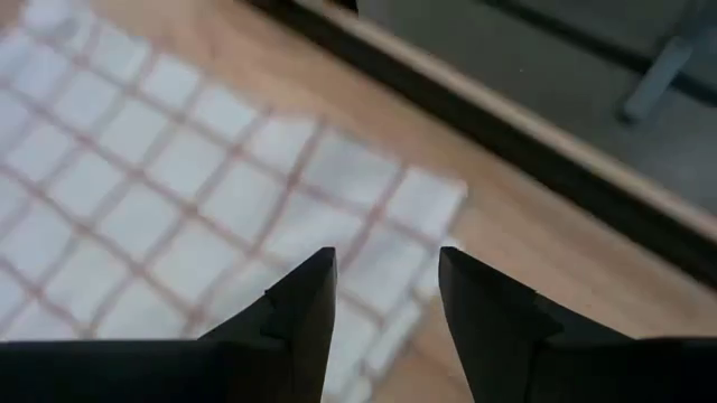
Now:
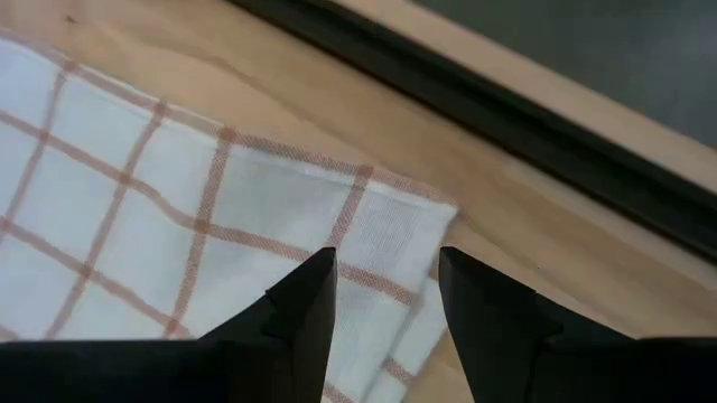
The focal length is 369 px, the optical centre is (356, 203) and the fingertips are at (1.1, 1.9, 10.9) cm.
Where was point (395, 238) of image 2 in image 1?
[425, 206]
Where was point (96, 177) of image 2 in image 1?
[214, 149]
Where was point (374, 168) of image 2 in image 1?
[415, 161]
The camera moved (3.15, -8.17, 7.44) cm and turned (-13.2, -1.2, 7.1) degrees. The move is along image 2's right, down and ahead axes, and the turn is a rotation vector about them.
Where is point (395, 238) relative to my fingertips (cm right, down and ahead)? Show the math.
In image 1: (425, 206)
Lens distortion: small
With the camera's turn undone = (425, 206) rotated by (13.2, 1.2, -7.1) degrees = (430, 110)
Disparity in y = 110 − 238 = -128 px
Pixels from centre = 110 − 203 = -93 px
Depth = (focal length × move down − pixels from centre × move ahead) ÷ disparity = (369 × (-8.17) − (-93) × 7.44) ÷ (-128) = (-3014.73 − (-691.92)) ÷ (-128) = -2322.81 ÷ (-128) = 18.1 cm
Right of the camera = (x − centre x) × depth ÷ focal length = (395 − 356) × 18.1 ÷ 369 = 1.9 cm
Down from the camera = (y − centre y) × depth ÷ focal length = (238 − 203) × 18.1 ÷ 369 = 1.7 cm
From the fingertips = (right, down, depth) − fingertips = (1.9, 1.7, 18.1) − (1.1, 1.9, 10.9) = (0.8, -0.2, 7.2) cm
Is that point where the fingertips would close? no
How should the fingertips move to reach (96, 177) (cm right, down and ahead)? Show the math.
In image 1: (214, 149)
Lens distortion: small
With the camera's turn undone = (214, 149) rotated by (13.2, 1.2, -7.1) degrees = (204, 78)
Disparity in x = 204 − 96 = 108 px
Pixels from centre = 204 − 356 = -152 px
Depth = (focal length × move right − pixels from centre × move ahead) ÷ disparity = (369 × 3.15 − (-152) × 7.44) ÷ 108 = (1162.35 − (-1130.88)) ÷ 108 = 2293.23 ÷ 108 = 21.2 cm
Right of the camera ≈ -15.1 cm
Down from the camera ≈ -1.5 cm
From the fingertips = (right, down, depth) − fingertips = (-15.1, -1.5, 21.2) − (1.1, 1.9, 10.9) = (-16.2, -3.4, 10.3) cm
Is that point where the fingertips would close? no
